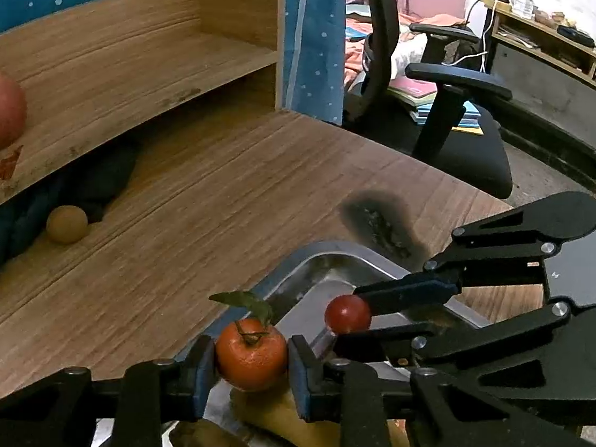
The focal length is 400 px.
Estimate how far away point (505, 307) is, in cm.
22.7
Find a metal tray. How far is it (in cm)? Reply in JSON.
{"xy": [322, 270], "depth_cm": 24.5}
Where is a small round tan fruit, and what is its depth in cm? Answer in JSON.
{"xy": [66, 222], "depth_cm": 25.9}
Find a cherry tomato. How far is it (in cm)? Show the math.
Location: (346, 314)
Edge pixels: (324, 317), (370, 309)
Span in pixels = √((370 − 324)² + (317 − 309)²) = 47 px
Actual span ≈ 2.3 cm
Depth = focal length × actual span / span in pixels = 400 × 2.3 / 47 = 19.6 cm
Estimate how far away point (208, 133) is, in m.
0.372
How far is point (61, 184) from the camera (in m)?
0.271
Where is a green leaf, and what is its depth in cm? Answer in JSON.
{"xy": [242, 300], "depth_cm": 16.5}
